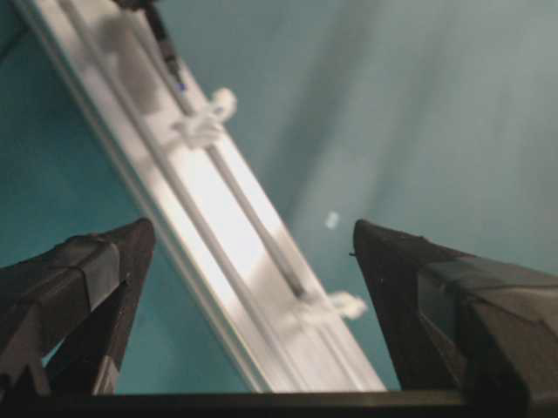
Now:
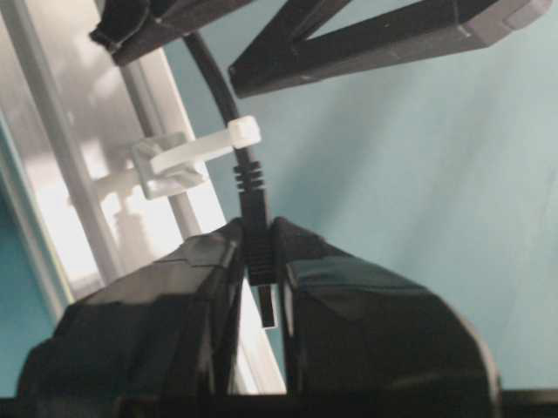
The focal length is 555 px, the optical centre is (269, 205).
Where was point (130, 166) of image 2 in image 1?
[179, 142]
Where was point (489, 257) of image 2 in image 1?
[457, 174]
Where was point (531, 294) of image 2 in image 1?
[501, 198]
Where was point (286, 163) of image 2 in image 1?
[281, 132]
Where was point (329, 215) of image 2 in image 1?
[318, 161]
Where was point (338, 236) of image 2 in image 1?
[328, 173]
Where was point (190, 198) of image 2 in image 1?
[217, 155]
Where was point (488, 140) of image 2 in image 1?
[441, 91]
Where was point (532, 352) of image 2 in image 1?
[510, 240]
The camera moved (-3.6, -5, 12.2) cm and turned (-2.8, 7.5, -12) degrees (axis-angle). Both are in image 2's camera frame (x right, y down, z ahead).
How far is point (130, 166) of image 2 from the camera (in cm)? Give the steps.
Same point in image 1: (179, 142)
Lens distortion: small
Corrected for the turn = (179, 142) rotated by (2.8, -7.5, 12) degrees = (121, 86)
Shift in y = 86 - 166 = -80 px
Pixels from centre = 86 - 205 = -119 px
Depth = (focal length × move down - pixels from centre × move ahead) / shift = (555 × (-5) - (-119) × 12.2) / (-80) = (-2775 - (-1451.8)) / (-80) = -1323.2 / (-80) = 16.5 cm
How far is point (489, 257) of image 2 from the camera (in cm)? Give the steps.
Same point in image 1: (457, 174)
Lens distortion: small
Corrected for the turn = (457, 174) rotated by (2.8, -7.5, 12) degrees = (385, 180)
Shift in x = 385 - 489 = -104 px
Pixels from centre = 385 - 269 = 116 px
Depth = (focal length × move right - pixels from centre × move ahead) / shift = (555 × (-3.6) - 116 × 12.2) / (-104) = (-1998 - 1415.2) / (-104) = -3413.2 / (-104) = 32.8 cm
